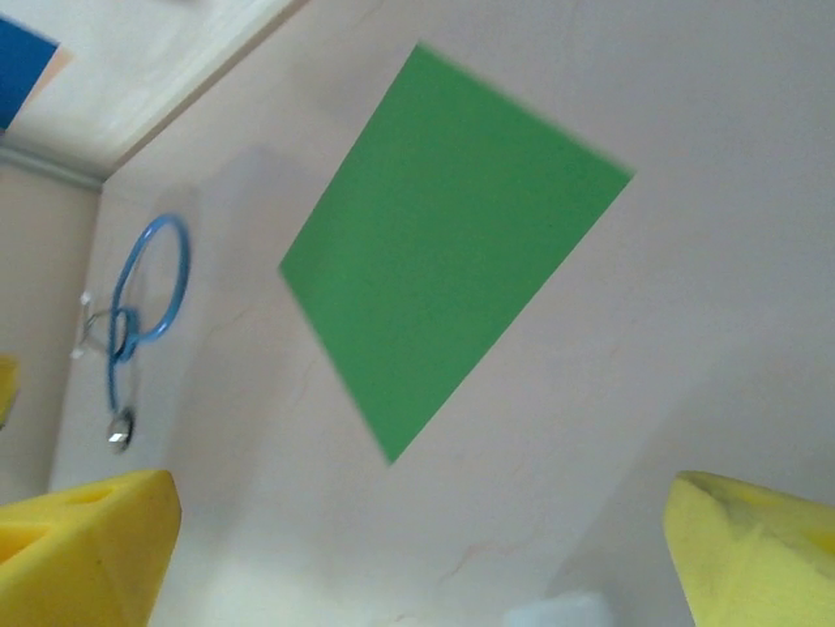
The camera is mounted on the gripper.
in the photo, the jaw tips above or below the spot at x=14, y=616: above
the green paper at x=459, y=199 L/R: right
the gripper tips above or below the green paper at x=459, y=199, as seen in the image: below
